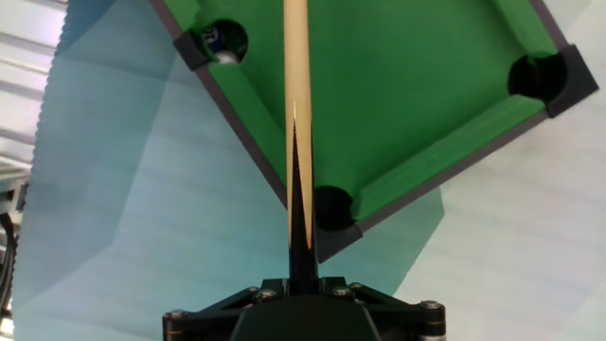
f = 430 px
Q: Is point (282, 106) less than 70 centimetres away from where the picture was taken? Reply YES or NO.
A: YES
Q: Please tell me the depth of point (129, 308) as seen from the camera. In centimeters, please. Just the number.
A: 39.4
Q: What's the distance between point (234, 144) and point (282, 106)? In centimeters, please. Just the number.
A: 7.8
Q: What's the range from the camera to point (134, 211)? In centimeters, please. Just the number.
A: 38.5
Q: From where this photo was taken, how far away is point (152, 90)? In centimeters, please. Just the number.
A: 37.5
Q: Distance from camera to point (488, 188): does it exceed 29 centimetres? Reply YES or NO.
A: YES
